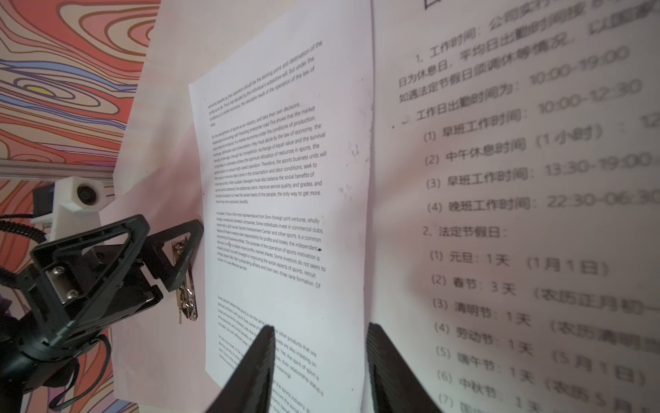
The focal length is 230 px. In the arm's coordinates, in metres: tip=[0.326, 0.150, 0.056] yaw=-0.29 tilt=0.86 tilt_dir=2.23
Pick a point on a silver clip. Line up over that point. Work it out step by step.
Silver clip: at (186, 302)
Going straight down, the gripper lands at: (368, 305)
Gap right in the picture ≈ -0.259 m
Gap up in the picture ≈ -0.066 m
Picture right, in the arm's axes = (cos(yaw), sin(yaw)) = (cos(-0.29), sin(-0.29)) = (0.958, -0.286)
Picture up, in the arm's axes = (-sin(yaw), cos(yaw)) = (0.286, 0.958)
Move = gap right × picture right + gap up × picture up = -0.259 × (0.958, -0.286) + (-0.066) × (0.286, 0.958) = (-0.267, 0.011) m
Goal = tip + move = (0.326, 0.150) + (-0.267, 0.011) = (0.059, 0.161) m
Length of the move = √((-0.267)² + 0.011²) = 0.267 m
Lined up before moving (within 0.02 m)? 0.267 ≥ 0.02, so no
